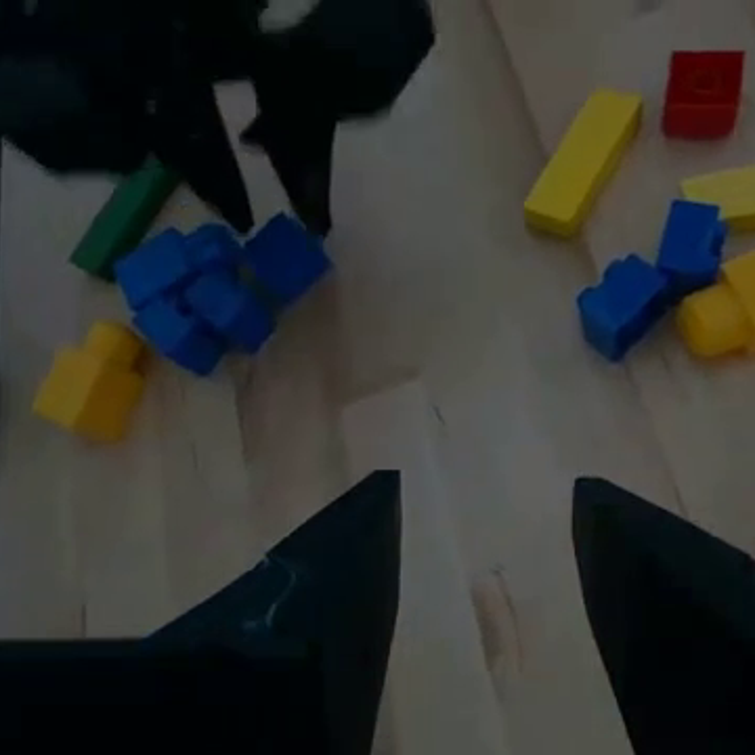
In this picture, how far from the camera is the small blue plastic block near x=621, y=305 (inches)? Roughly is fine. It's roughly 11 in from the lens.
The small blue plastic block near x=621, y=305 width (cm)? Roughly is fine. About 4 cm across.
